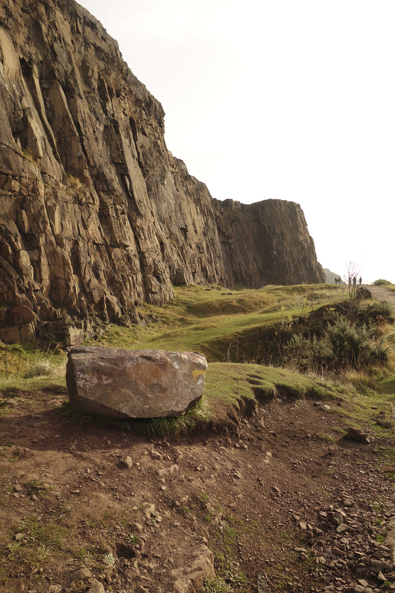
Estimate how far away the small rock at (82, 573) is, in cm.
268.8
